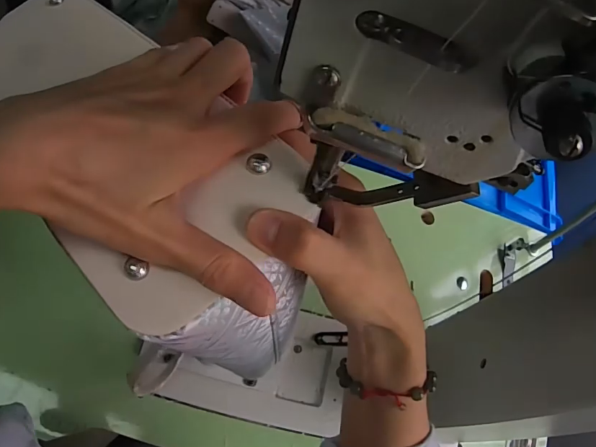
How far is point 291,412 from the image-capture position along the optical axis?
60.0 cm

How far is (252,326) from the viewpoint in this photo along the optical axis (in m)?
0.246

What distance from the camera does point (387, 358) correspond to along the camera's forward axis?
258 millimetres

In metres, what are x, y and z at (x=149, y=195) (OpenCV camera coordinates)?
(-0.060, -0.012, 0.175)

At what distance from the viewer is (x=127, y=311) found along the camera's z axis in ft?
0.610

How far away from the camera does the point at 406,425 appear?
266mm

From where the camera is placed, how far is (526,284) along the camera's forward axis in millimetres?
525

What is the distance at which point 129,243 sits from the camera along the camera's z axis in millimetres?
171

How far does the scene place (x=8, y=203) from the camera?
0.147m

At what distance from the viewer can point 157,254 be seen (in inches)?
6.84

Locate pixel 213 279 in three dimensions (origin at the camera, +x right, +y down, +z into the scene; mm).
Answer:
(-34, 23, 177)

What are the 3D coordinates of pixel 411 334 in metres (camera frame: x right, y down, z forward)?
(0.068, 0.064, 0.250)

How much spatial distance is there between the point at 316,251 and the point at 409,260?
61.6cm
